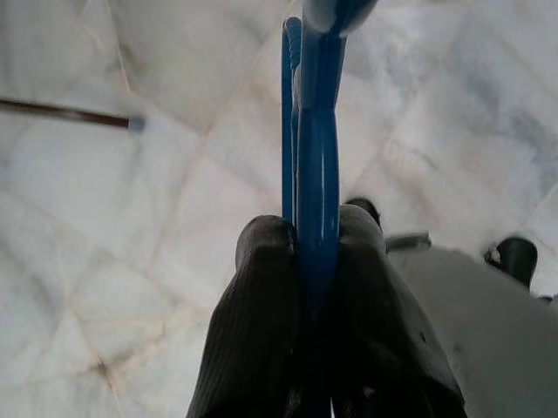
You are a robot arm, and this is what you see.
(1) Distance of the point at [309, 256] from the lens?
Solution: Estimated at 6.9 cm.
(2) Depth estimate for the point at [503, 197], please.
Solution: It's about 61.1 cm away.
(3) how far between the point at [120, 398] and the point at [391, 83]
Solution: Looks like 80.7 cm.
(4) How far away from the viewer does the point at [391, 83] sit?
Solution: Looks like 60.7 cm.
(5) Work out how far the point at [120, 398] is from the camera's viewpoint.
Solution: Roughly 73.2 cm.
